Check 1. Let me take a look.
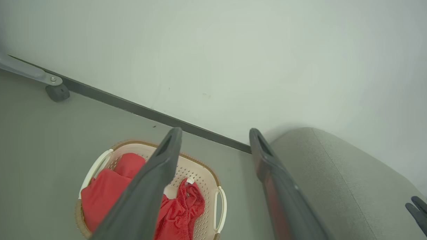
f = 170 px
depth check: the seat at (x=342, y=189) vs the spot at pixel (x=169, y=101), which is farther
the spot at pixel (x=169, y=101)
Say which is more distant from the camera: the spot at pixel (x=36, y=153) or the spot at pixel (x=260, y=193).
the spot at pixel (x=260, y=193)
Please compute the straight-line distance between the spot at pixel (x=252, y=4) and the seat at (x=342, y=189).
577 millimetres
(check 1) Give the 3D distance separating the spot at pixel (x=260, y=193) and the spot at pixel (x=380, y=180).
424 millimetres
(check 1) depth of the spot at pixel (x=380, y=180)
546 millimetres
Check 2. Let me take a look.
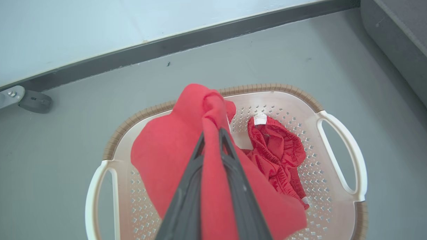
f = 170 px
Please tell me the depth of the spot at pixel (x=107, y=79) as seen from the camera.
429 millimetres
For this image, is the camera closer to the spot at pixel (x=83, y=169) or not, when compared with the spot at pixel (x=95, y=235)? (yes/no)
no
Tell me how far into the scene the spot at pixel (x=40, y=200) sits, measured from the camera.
333 millimetres
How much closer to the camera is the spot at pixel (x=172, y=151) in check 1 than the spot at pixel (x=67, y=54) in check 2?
277 millimetres
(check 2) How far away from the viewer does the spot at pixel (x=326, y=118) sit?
224 millimetres
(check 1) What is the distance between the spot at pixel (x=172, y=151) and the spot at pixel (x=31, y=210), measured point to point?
489 millimetres
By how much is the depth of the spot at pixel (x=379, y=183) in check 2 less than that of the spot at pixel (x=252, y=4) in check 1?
115 millimetres
